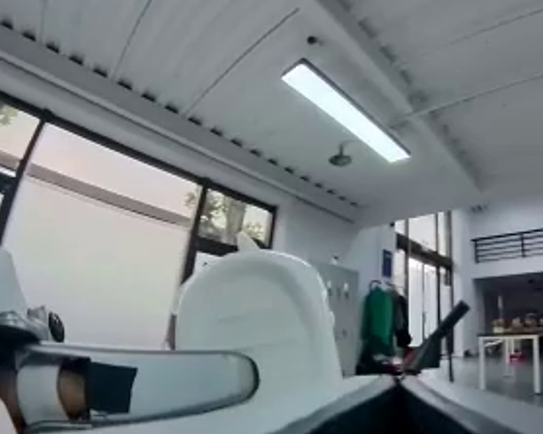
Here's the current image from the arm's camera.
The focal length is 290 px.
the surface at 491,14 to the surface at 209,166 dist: 2.7 meters
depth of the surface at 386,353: 3.4 meters
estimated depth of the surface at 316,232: 3.7 meters
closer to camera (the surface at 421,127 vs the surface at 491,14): the surface at 491,14
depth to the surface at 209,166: 3.0 meters
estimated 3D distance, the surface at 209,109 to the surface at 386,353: 3.5 meters
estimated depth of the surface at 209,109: 2.7 meters
